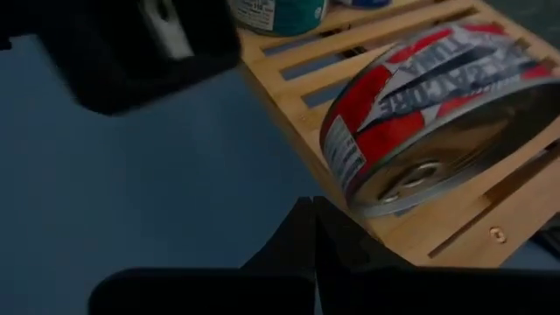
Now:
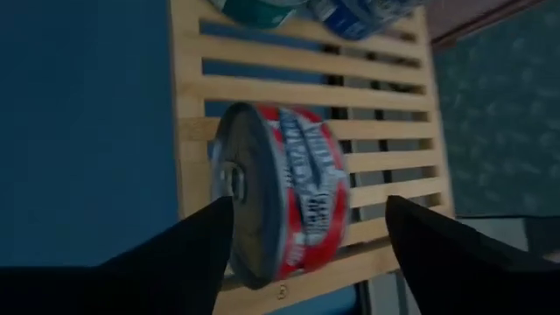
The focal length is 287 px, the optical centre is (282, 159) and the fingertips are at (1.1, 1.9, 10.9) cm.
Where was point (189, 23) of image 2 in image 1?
[254, 53]
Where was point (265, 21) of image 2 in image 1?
[310, 19]
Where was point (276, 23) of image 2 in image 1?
[318, 17]
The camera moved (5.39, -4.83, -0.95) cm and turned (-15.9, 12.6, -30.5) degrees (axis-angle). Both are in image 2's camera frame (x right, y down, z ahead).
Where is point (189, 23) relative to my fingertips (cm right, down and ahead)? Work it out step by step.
Match in image 1: (254, 53)
Lens distortion: small
With the camera's turn undone = (254, 53) rotated by (15.9, -12.6, 30.5) degrees = (275, -69)
Shift in y = -69 - 23 = -92 px
Pixels from centre = -69 - 159 = -228 px
Depth = (focal length * move down - pixels from centre * move ahead) / shift = (287 * (-4.83) - (-228) * (-0.95)) / (-92) = (-1386.21 - 216.6) / (-92) = -1602.81 / (-92) = 17.4 cm
Right of the camera = (x - centre x) * depth / focal length = (189 - 282) * 17.4 / 287 = -5.6 cm
Down from the camera = (y - centre y) * depth / focal length = (23 - 159) * 17.4 / 287 = -8.2 cm
Offset = (right, down, depth) - fingertips = (-5.6, -8.2, 17.4) - (1.1, 1.9, 10.9) = (-6.7, -10.1, 6.5) cm
Would the fingertips close on that exact spot? no
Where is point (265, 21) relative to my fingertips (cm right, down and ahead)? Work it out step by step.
Match in image 1: (310, 19)
Lens distortion: small
With the camera's turn undone = (310, 19) rotated by (15.9, -12.6, 30.5) degrees = (350, -64)
Shift in x = 350 - 265 = 85 px
Pixels from centre = 350 - 282 = 68 px
Depth = (focal length * move right - pixels from centre * move ahead) / shift = (287 * 5.39 - 68 * (-0.95)) / 85 = (1546.93 - (-64.6)) / 85 = 1611.53 / 85 = 19.0 cm
Right of the camera = (x - centre x) * depth / focal length = (265 - 282) * 19.0 / 287 = -1.1 cm
Down from the camera = (y - centre y) * depth / focal length = (21 - 159) * 19.0 / 287 = -9.1 cm
Offset = (right, down, depth) - fingertips = (-1.1, -9.1, 19.0) - (1.1, 1.9, 10.9) = (-2.2, -11.0, 8.1) cm
Would the fingertips close on that exact spot? no
